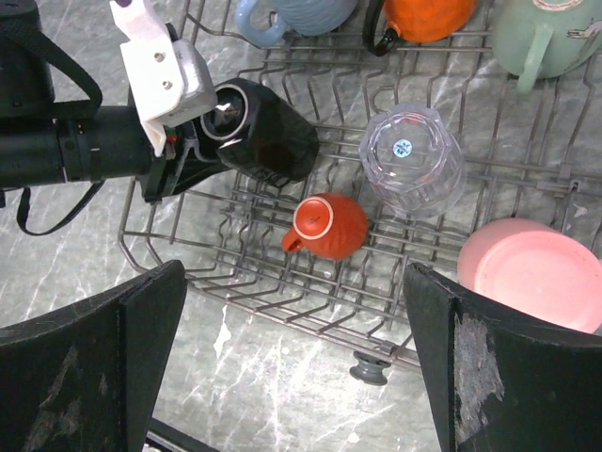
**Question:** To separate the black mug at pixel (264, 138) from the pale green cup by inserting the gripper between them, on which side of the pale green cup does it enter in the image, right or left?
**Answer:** Left

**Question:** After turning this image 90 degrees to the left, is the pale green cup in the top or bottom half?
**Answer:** Top

